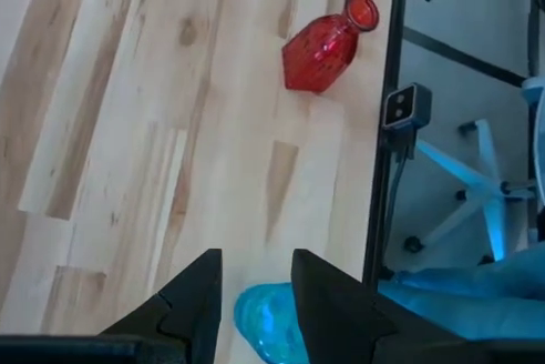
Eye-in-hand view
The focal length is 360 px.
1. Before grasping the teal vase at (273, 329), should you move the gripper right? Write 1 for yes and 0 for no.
1
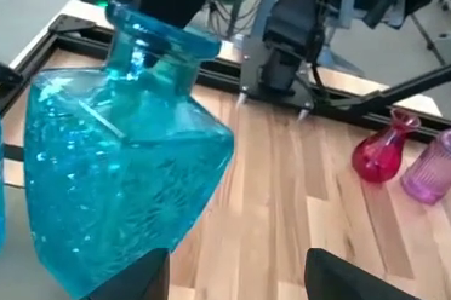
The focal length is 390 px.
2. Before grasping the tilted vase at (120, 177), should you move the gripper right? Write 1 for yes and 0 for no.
0
